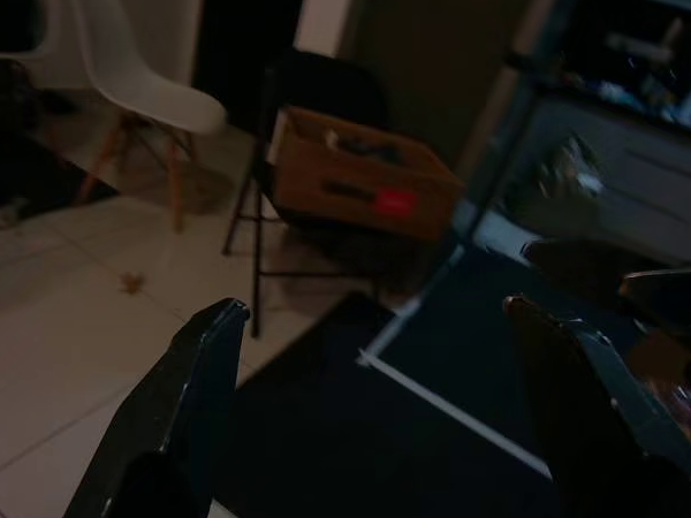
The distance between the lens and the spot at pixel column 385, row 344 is 54.8 inches.
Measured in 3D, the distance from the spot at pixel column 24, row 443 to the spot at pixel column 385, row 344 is 35.0 inches.
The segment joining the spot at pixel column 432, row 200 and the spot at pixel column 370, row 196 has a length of 6.1 inches.
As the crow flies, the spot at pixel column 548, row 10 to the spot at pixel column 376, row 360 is 40.3 inches.
